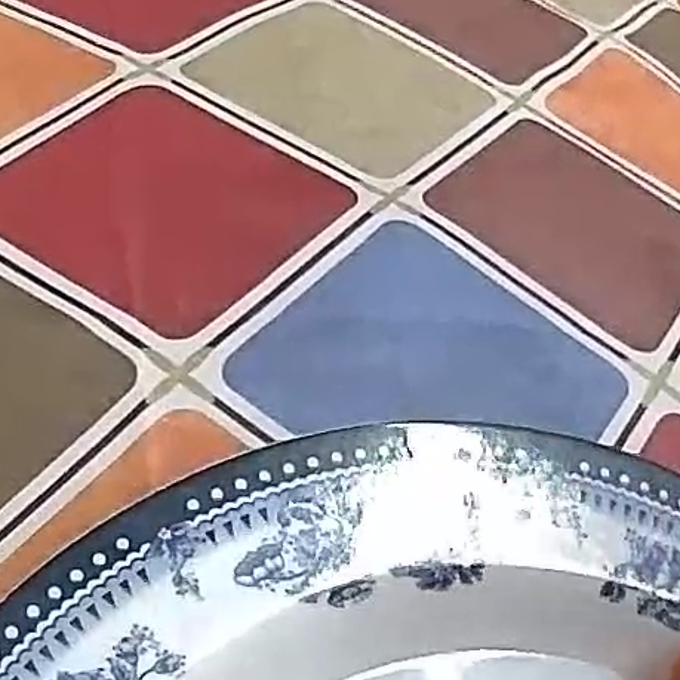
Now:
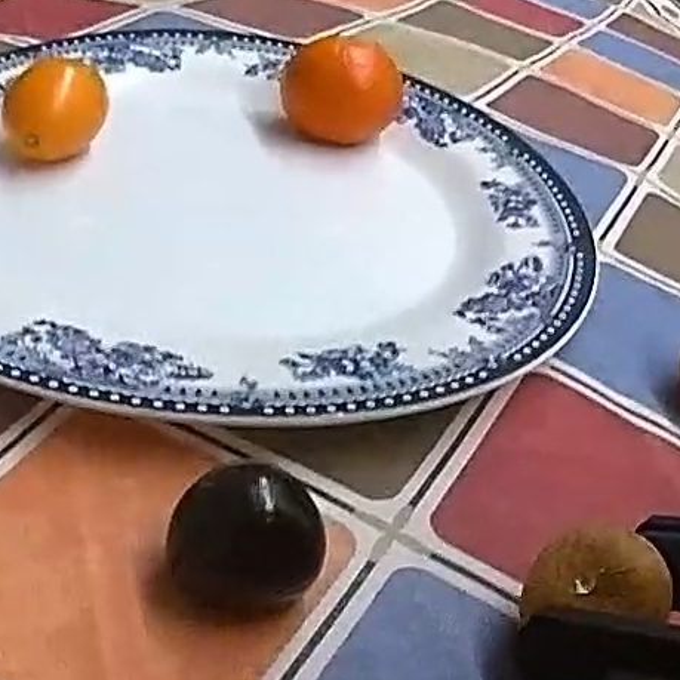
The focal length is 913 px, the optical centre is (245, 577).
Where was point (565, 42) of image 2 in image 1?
out of view
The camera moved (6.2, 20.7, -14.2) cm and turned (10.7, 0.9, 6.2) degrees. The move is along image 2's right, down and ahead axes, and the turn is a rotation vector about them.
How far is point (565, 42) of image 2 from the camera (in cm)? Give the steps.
Same point in image 1: out of view, so can't triangulate
Estimated depth ~ 41.0 cm
